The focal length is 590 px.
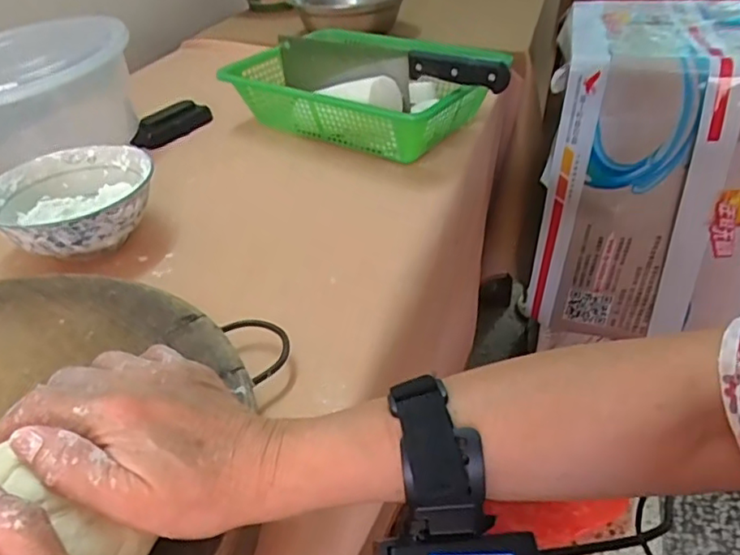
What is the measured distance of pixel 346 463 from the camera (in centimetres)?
25.8

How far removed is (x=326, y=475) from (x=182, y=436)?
0.212ft

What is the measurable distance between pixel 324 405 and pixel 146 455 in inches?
6.40

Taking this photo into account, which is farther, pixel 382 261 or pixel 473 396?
pixel 382 261

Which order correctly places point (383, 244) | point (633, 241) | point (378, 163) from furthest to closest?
point (633, 241) > point (378, 163) > point (383, 244)

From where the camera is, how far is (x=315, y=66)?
72.4 cm

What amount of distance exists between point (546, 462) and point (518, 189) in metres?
0.766

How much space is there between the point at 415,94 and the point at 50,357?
563 mm

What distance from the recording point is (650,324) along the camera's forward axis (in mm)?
938

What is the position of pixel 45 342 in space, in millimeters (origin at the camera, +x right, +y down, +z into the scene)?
(-216, 43, 389)

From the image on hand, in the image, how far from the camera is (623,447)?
0.823 feet

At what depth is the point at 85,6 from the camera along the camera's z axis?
3.074ft

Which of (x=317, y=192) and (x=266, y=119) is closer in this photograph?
(x=317, y=192)

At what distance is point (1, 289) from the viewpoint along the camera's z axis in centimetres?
44.1

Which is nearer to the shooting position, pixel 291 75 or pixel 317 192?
pixel 317 192

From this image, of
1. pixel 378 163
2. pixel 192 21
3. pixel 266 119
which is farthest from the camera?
pixel 192 21

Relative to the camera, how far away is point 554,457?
0.837 feet

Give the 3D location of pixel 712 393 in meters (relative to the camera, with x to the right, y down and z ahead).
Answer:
(0.143, 0.048, 0.245)

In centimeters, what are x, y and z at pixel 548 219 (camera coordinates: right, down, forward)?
(28.2, -9.1, 92.3)

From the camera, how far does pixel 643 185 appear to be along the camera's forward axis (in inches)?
32.32

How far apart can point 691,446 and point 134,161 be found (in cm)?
52.1

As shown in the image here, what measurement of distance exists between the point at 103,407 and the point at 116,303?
18.9cm

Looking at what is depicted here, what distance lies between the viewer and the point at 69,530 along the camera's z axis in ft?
0.763
